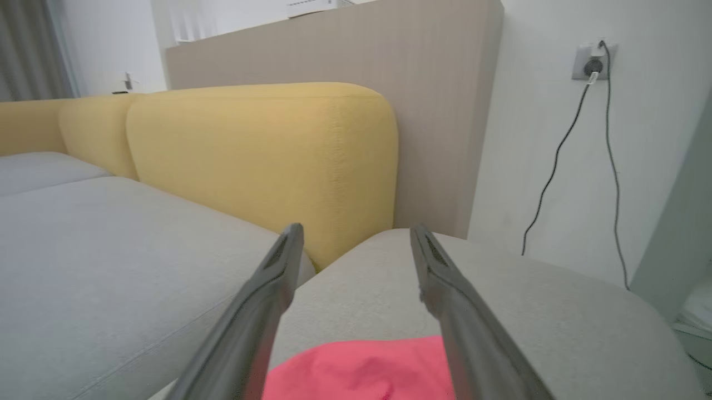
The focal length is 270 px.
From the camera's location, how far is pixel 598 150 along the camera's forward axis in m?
0.775

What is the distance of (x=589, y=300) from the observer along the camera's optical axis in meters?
0.404

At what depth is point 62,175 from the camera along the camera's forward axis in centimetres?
110.2

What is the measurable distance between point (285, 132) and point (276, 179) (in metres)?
0.120

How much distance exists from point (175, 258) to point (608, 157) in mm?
1143

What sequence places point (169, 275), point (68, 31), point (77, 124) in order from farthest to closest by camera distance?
point (68, 31) → point (77, 124) → point (169, 275)

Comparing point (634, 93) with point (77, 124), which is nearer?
point (634, 93)

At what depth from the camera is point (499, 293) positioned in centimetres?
41.6

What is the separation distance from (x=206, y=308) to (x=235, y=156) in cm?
43.3

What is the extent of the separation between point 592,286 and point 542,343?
199mm

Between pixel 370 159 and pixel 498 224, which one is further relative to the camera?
pixel 498 224

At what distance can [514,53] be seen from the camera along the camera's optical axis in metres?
0.813

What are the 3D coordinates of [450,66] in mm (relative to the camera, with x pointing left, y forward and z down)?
(-234, 673, -366)

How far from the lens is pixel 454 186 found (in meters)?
0.760

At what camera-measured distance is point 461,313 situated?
0.235 ft

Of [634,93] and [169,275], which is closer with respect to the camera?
[169,275]

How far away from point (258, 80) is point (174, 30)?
741 mm

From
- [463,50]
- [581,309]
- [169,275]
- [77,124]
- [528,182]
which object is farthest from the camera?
[77,124]

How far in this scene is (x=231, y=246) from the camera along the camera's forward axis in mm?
584

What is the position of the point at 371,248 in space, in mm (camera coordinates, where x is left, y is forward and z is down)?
(-30, 557, 74)

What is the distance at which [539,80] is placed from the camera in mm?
801

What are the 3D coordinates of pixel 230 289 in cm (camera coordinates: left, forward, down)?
(22.4, 47.7, 13.7)

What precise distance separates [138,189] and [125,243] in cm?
47.9
